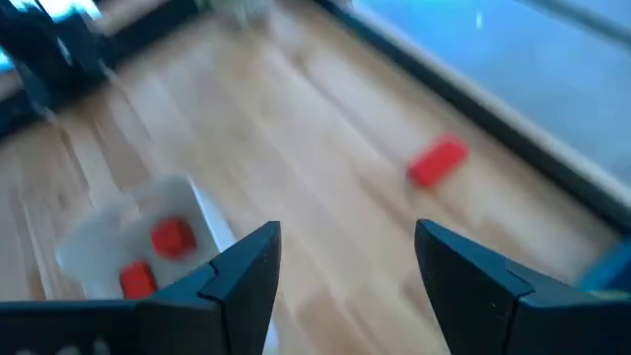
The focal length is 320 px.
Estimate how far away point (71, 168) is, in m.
0.433
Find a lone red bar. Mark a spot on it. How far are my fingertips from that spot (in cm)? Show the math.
Where the fingertips would meet: at (352, 233), depth ≈ 10.9 cm
Lone red bar: at (436, 160), depth ≈ 33.3 cm
Forward = object depth - fingertip depth = 33.3 - 10.9 = 22.4 cm
Right of the fingertips ≈ 11.0 cm
Down from the fingertips ≈ -3.8 cm
Straight-line distance = sqrt(forward^2 + right^2 + down^2) = sqrt(22.4^2 + 11.0^2 + (-3.8)^2) = 25.2 cm
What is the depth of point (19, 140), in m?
0.474
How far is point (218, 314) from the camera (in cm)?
5.8
